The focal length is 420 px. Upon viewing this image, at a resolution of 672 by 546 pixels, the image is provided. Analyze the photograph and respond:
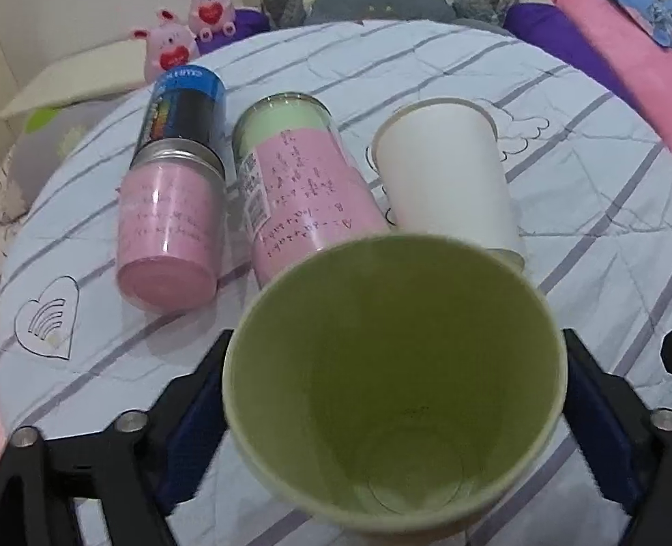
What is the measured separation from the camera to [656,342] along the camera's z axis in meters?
0.17

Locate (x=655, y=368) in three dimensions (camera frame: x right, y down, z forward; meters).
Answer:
(0.152, 0.053, 0.158)

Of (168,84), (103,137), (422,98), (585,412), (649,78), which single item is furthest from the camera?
(649,78)

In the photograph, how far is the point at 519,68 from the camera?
0.33 m

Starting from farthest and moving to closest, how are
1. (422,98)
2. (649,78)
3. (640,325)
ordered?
(649,78), (422,98), (640,325)

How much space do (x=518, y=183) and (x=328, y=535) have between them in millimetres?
227

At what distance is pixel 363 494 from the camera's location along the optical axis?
0.490 ft

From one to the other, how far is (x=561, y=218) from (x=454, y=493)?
0.556 feet

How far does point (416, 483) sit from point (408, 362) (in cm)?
5.4

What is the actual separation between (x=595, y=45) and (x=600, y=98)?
577mm

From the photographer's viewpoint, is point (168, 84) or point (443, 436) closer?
point (443, 436)

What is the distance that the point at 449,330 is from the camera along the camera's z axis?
0.12 metres

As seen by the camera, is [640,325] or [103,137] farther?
[103,137]

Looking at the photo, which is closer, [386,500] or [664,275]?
[386,500]

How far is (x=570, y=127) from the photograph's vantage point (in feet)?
0.89

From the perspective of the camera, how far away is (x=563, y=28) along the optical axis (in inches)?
26.69

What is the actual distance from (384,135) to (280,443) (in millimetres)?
159

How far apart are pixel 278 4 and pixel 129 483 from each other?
1098 mm

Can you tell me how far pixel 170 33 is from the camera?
2.032 feet

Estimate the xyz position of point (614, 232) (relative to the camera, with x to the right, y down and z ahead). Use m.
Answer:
(0.164, -0.020, 0.210)

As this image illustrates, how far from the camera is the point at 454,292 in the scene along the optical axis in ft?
0.37

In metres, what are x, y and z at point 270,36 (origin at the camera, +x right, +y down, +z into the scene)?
(-0.085, -0.271, 0.433)

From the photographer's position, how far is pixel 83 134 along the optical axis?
0.92 metres
